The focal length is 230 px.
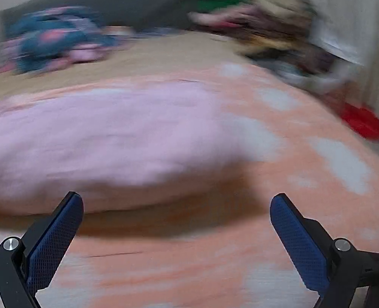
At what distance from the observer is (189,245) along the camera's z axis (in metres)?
0.261

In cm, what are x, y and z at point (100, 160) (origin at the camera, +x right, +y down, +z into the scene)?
(-10.2, 0.8, 25.4)

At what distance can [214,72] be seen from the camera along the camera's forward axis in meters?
0.756

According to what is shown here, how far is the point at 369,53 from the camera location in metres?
1.011

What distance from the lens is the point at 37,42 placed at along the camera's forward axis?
1052mm

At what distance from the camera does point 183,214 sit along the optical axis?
29.8cm

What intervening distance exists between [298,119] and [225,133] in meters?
0.266

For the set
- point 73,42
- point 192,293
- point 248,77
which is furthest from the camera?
point 73,42

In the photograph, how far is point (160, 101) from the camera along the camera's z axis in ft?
1.055

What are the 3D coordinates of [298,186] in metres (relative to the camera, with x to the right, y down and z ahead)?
(0.159, 0.050, 0.312)

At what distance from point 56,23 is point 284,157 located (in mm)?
1656

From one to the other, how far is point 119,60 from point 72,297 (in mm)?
1089

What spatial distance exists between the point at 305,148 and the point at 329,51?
1306 millimetres

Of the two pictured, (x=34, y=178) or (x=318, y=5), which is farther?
(x=318, y=5)

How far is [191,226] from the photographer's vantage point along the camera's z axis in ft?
0.928

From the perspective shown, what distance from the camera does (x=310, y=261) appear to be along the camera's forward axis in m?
0.072

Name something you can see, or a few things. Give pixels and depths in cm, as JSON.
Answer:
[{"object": "tan blanket", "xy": [164, 54], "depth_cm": 107.5}]
